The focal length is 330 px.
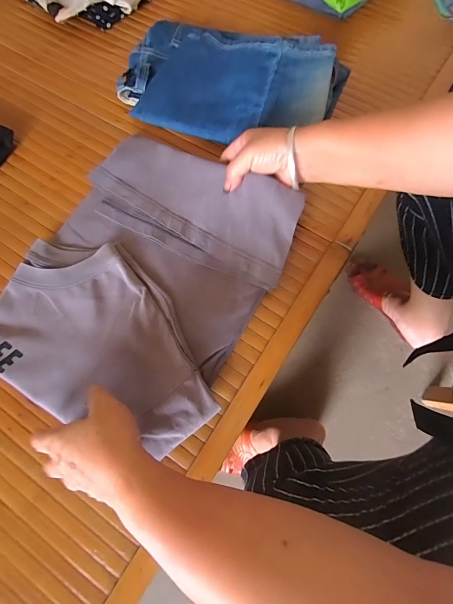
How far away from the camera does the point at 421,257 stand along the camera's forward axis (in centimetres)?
51.5

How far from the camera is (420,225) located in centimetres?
46.6

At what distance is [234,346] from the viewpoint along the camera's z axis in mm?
384

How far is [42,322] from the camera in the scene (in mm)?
386

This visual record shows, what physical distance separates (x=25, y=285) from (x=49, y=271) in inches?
1.30

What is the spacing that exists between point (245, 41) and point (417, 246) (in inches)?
15.85

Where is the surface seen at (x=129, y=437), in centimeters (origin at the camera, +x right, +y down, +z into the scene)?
(-7.4, 10.2, 24.7)

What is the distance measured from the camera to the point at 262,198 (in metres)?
0.37

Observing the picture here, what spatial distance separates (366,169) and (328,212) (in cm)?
11.0

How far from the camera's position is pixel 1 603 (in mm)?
314

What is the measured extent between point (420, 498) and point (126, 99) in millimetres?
597

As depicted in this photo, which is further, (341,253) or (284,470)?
(341,253)

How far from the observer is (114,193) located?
0.44 m

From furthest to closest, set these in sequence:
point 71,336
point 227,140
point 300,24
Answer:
point 300,24, point 227,140, point 71,336

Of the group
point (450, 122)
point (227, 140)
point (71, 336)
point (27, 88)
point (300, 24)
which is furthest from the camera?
point (300, 24)

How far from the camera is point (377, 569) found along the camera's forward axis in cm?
18.7

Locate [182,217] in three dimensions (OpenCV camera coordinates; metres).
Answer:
(-0.058, -0.111, 0.423)

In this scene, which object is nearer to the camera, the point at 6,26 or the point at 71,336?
the point at 71,336

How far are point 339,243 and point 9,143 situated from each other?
1.581ft

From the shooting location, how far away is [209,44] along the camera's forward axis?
488 millimetres

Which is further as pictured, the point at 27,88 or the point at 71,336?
the point at 27,88

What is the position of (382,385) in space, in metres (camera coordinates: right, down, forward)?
(0.321, 0.172, 0.687)

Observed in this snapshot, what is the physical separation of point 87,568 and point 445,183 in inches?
19.91
